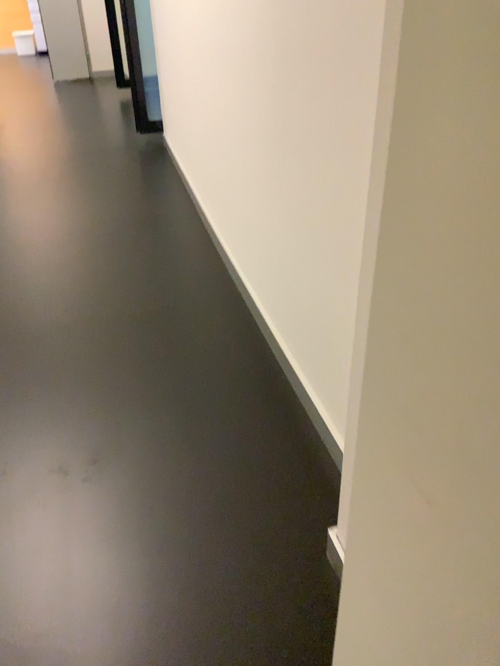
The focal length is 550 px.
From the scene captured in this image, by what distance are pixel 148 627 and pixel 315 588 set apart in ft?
1.16

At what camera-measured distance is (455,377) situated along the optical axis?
44 centimetres

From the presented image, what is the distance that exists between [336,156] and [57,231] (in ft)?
6.83

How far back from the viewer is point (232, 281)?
2336mm

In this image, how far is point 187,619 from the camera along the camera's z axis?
3.75 feet

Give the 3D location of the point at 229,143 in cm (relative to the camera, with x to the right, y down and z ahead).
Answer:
(-7, -69, 208)

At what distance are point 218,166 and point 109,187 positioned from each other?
4.42 ft

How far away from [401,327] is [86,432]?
130 centimetres

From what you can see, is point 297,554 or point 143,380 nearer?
point 297,554

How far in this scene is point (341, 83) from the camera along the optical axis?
1083 millimetres

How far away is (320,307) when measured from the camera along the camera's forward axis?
1.44m

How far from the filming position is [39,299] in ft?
7.51

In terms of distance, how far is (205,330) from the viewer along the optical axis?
205cm

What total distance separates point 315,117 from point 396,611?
3.30 ft

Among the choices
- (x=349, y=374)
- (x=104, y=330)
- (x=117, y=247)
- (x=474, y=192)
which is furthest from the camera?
(x=117, y=247)

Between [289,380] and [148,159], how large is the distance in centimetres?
269

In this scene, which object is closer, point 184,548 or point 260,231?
point 184,548

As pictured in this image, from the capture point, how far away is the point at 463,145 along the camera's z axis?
15.0 inches

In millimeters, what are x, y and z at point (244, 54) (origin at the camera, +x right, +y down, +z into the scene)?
(-13, -843, 1722)

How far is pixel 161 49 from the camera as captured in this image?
334cm

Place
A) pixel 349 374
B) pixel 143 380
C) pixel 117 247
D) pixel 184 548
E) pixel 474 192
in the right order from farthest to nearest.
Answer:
pixel 117 247
pixel 143 380
pixel 184 548
pixel 349 374
pixel 474 192

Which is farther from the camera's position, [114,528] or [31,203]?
[31,203]

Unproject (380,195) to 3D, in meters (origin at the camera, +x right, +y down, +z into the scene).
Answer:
(0.14, -0.14, 0.58)
